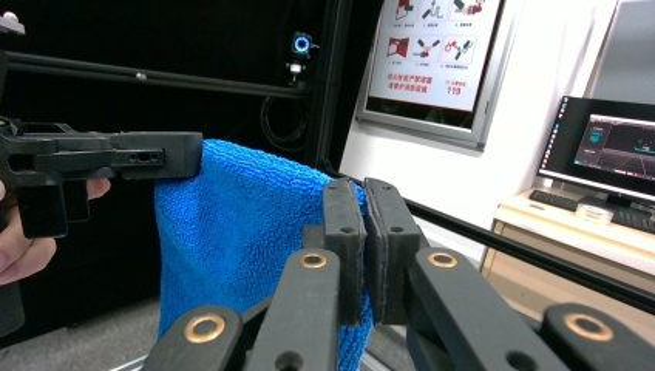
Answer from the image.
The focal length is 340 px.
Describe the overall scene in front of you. A blue towel is stretched between my gripper's closed jaws and another dark gripper on the left, which a person's hand is holding. Behind it are a black backdrop with dark rails and a white wall with a framed safety poster. On the right, a desk holds a monitor and a keyboard.
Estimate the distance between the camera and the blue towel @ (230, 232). 172 mm
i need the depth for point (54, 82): 932 mm
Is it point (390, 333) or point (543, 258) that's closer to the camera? point (543, 258)
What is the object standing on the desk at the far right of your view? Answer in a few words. A computer monitor
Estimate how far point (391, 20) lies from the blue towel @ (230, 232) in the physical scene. 1499 mm
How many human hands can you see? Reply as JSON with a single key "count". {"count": 1}
